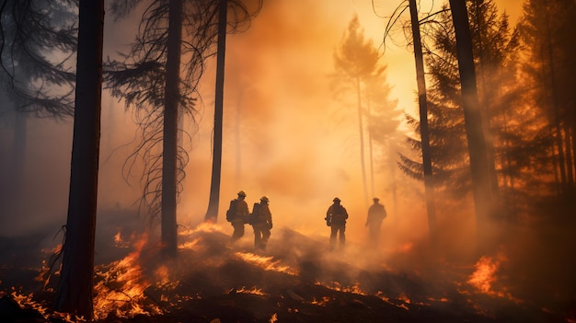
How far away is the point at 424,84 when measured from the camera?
12727mm

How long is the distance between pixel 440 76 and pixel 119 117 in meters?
34.0

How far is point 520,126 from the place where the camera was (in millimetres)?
15414

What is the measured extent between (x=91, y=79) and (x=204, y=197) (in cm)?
2040

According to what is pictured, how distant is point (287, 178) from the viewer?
32.2m

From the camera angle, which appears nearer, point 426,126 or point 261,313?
point 261,313

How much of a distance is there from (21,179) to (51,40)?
1591 cm

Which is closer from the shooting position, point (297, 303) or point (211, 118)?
point (297, 303)

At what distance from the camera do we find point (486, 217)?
934cm

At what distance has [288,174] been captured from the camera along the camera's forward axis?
107ft

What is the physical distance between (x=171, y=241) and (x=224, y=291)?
2.71 metres

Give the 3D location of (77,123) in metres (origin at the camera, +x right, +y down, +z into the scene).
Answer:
(-3.72, -0.67, 5.19)

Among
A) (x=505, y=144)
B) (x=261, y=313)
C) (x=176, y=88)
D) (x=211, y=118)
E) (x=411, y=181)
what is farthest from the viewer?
(x=211, y=118)

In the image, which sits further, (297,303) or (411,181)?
(411,181)

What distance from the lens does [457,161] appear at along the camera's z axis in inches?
611

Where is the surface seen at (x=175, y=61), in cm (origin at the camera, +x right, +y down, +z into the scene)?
(-365, -325, 951)

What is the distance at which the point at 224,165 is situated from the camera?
113ft

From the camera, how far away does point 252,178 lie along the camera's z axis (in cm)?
3206

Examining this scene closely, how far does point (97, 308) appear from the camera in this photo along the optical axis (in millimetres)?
5520

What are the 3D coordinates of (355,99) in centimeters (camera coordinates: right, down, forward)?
(626, -571, 2714)

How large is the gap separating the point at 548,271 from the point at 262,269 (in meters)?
8.30

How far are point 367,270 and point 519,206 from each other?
11233 mm

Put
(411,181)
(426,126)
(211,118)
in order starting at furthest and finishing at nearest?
(211,118), (411,181), (426,126)
